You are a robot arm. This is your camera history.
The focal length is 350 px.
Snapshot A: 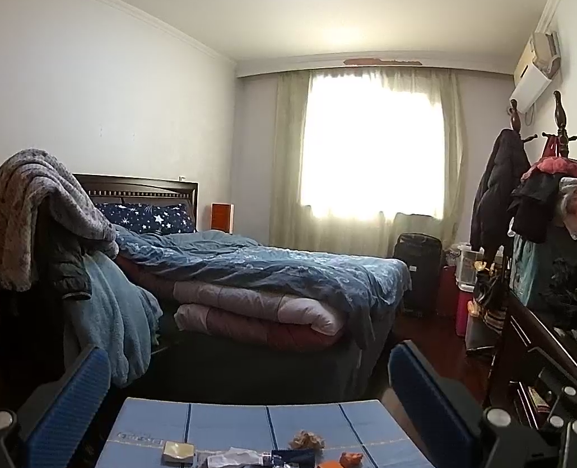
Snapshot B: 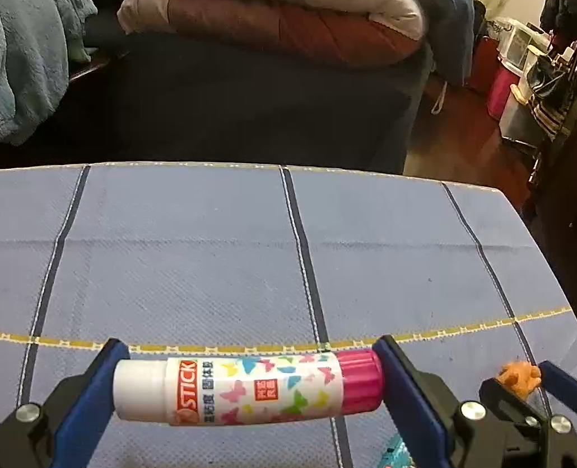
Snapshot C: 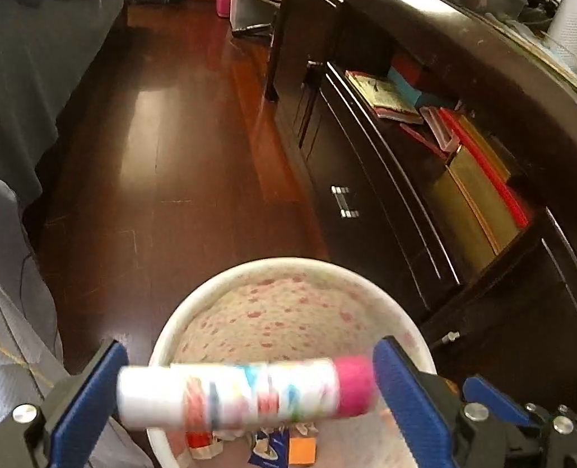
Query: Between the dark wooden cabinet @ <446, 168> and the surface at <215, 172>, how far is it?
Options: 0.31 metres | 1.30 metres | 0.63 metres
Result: 0.63 metres
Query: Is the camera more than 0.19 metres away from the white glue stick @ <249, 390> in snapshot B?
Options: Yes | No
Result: No
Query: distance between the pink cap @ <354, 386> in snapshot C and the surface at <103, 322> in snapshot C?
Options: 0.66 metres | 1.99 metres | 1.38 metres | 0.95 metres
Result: 0.66 metres
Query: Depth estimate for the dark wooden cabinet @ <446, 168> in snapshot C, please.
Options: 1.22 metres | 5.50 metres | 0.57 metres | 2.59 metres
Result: 0.57 metres
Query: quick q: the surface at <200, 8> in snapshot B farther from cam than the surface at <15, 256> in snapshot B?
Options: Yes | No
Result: Yes
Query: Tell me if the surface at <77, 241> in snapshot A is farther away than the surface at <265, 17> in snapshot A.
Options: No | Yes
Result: No
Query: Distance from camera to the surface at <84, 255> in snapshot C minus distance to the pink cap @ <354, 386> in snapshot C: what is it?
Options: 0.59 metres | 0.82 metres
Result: 0.59 metres
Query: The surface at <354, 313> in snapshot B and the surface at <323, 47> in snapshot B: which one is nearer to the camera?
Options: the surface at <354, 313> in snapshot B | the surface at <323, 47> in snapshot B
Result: the surface at <354, 313> in snapshot B
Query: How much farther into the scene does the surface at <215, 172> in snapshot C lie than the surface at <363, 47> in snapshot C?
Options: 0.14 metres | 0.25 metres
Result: 0.25 metres
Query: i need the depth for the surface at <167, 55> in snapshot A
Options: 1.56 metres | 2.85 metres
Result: 2.85 metres
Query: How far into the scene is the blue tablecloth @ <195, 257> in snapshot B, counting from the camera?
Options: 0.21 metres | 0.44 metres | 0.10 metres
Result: 0.21 metres
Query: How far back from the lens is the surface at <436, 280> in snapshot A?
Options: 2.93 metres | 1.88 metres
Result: 2.93 metres
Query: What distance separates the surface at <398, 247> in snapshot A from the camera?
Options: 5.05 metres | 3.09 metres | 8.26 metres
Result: 3.09 metres
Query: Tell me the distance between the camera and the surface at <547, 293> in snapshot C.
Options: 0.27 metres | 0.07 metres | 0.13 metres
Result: 0.27 metres
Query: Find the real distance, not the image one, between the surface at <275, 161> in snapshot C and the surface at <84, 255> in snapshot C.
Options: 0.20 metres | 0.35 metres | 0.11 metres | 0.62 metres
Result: 0.62 metres
